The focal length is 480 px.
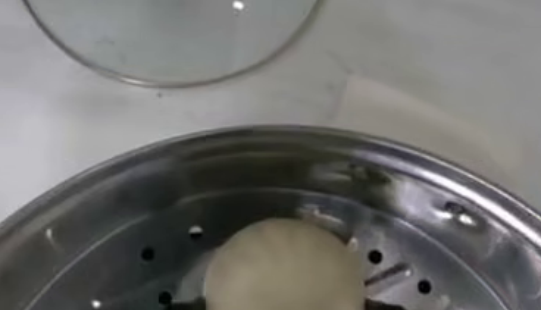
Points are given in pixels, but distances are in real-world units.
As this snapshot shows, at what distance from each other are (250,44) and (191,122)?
8.6 cm

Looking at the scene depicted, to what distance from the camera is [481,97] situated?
425mm

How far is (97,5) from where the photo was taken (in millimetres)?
422

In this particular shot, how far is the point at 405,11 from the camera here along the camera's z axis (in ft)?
1.454

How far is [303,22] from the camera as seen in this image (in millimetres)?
432

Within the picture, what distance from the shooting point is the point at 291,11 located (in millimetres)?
433

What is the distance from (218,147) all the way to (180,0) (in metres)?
0.227

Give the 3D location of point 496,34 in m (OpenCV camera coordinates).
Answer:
(0.201, -0.107, 0.443)

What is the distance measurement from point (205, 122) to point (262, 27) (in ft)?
0.327

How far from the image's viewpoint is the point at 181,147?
24.8 cm

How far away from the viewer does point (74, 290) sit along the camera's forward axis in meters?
0.240

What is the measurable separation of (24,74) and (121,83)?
82mm

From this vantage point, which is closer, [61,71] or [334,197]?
[334,197]

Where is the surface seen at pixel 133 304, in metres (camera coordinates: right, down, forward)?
(-0.072, 0.079, 0.245)

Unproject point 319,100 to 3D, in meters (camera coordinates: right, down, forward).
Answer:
(0.041, -0.045, 0.412)

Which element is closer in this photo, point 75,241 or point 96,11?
point 75,241

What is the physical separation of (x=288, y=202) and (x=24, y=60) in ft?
0.934

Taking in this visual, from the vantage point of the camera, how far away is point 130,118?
0.398m

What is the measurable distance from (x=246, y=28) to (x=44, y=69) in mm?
174

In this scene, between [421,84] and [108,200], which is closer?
[108,200]

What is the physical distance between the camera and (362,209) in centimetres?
26.0
